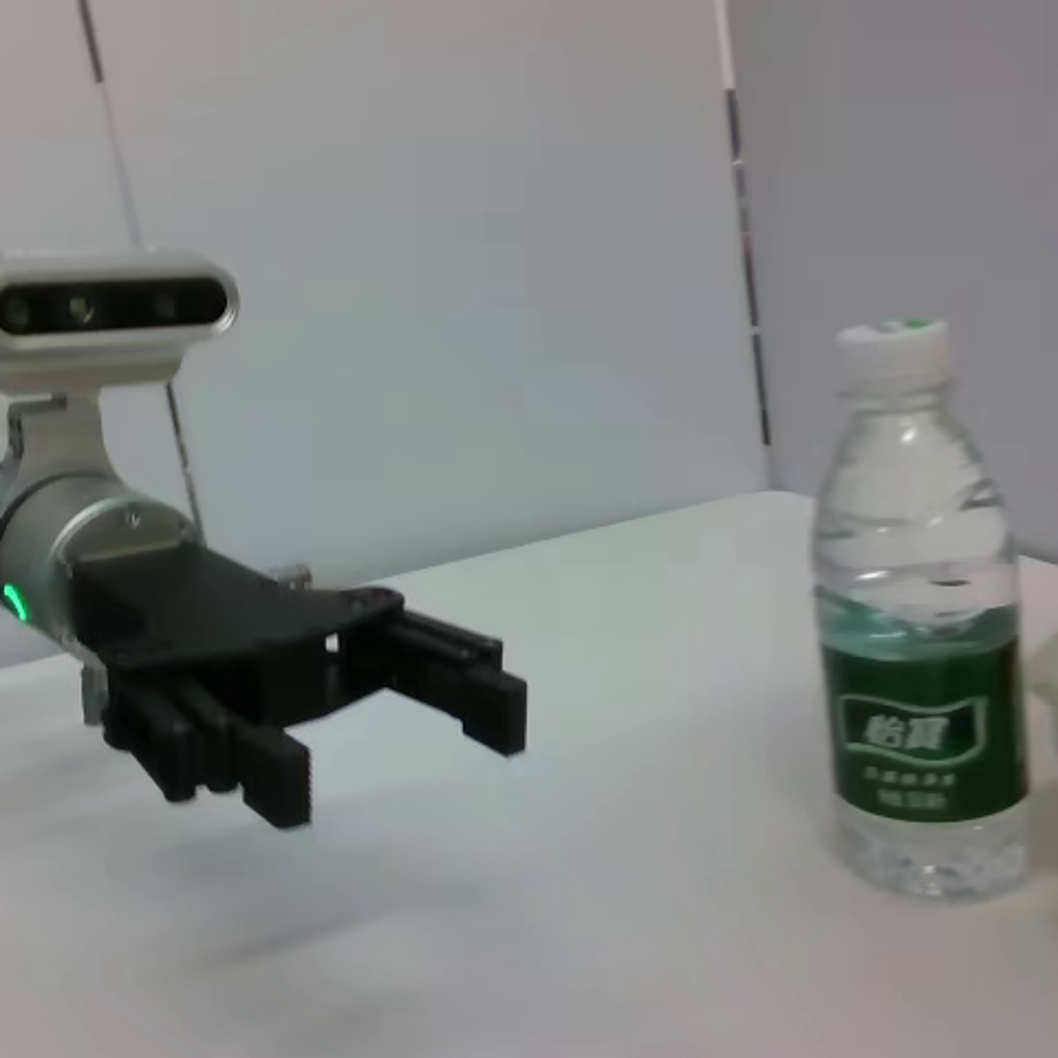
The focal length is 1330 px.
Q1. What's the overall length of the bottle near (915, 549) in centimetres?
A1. close to 18 centimeters

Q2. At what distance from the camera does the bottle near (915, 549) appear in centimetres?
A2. Depth: 40 centimeters.

